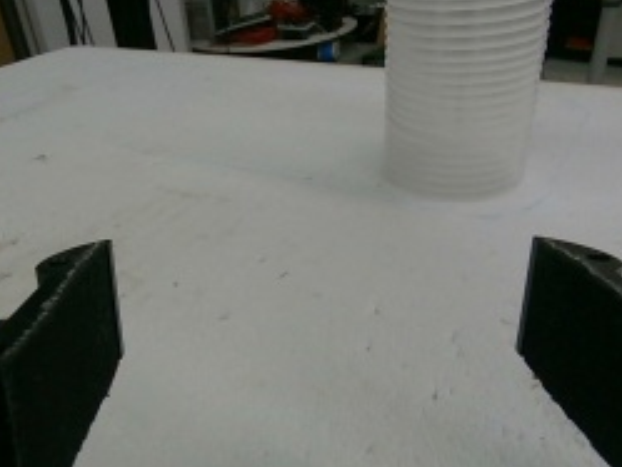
Input: distance from camera to the spot at pixel (236, 380)?
Output: Around 17.1 centimetres
Input: distance from camera to the spot at pixel (480, 128)?
Output: Around 24.7 centimetres
Input: distance from camera to the spot at pixel (78, 275)?
Output: Around 8.2 centimetres
Input: distance from camera to the spot at pixel (448, 121)?
Output: Around 24.7 centimetres
Input: distance from camera to the spot at pixel (418, 118)?
Output: Around 25.5 centimetres
Input: distance from camera to the spot at pixel (328, 313)?
Output: Around 19.7 centimetres
Input: From the camera, how far is the spot at pixel (380, 143)?
Output: Around 32.9 centimetres
Input: What's the straight distance from the spot at pixel (78, 275) over to the spot at pixel (236, 380)?
Output: Around 9.9 centimetres
